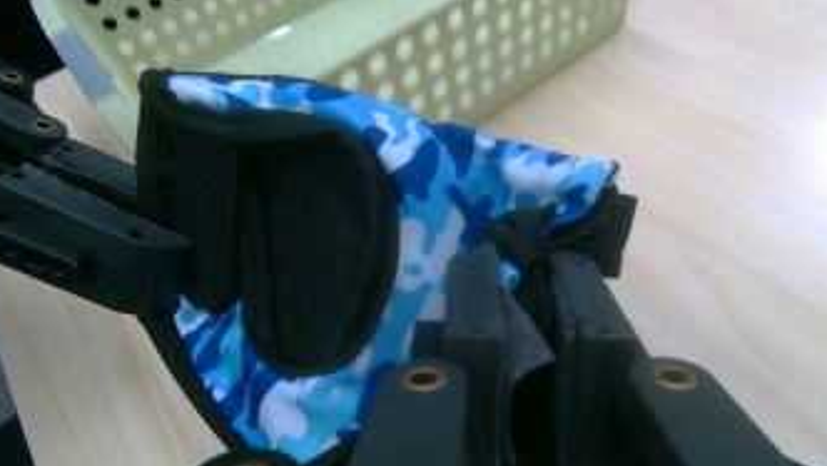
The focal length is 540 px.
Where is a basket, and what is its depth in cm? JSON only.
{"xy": [434, 33], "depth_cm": 24.7}
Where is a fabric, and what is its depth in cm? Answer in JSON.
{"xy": [467, 175], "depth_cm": 9.4}
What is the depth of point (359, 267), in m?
0.094
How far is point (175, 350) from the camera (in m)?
0.133
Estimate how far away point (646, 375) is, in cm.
6.8
